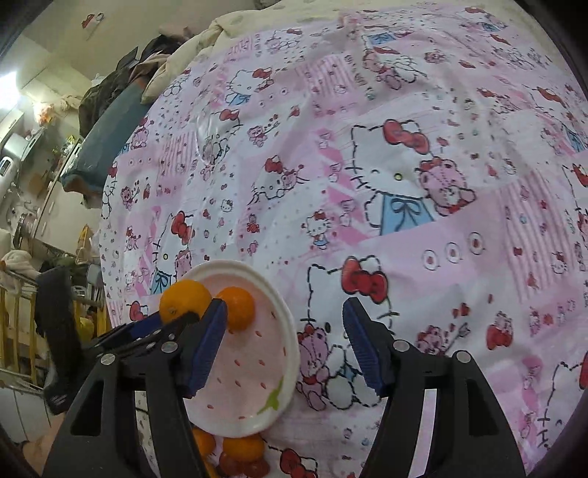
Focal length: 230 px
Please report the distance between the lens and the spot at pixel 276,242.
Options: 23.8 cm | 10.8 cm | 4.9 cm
23.8 cm
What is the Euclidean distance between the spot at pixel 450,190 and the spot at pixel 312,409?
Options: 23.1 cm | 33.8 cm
23.1 cm
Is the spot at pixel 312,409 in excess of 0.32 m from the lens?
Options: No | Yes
No
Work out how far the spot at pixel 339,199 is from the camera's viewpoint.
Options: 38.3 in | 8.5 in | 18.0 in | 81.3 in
8.5 in
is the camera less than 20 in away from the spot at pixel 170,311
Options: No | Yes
Yes
